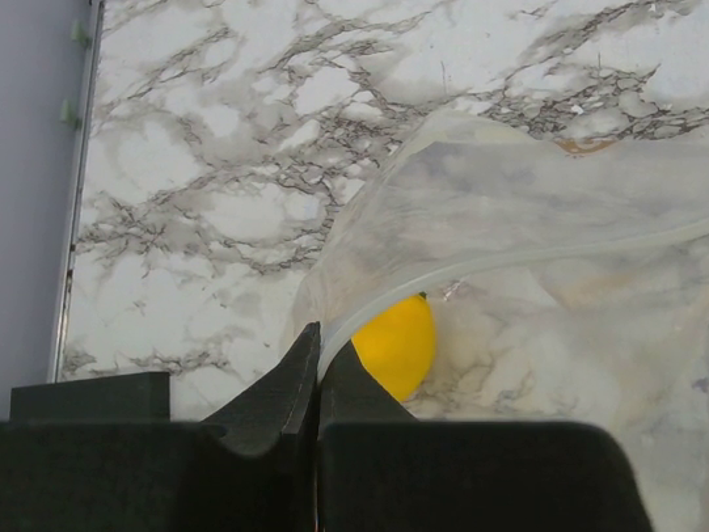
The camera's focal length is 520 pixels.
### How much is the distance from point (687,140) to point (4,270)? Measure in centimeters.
58.6

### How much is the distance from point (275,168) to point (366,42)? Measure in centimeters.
13.0

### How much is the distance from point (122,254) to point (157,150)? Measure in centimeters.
10.6

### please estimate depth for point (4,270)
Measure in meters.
0.493

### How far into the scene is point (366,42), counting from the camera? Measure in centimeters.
43.3

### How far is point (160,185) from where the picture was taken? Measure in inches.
18.9

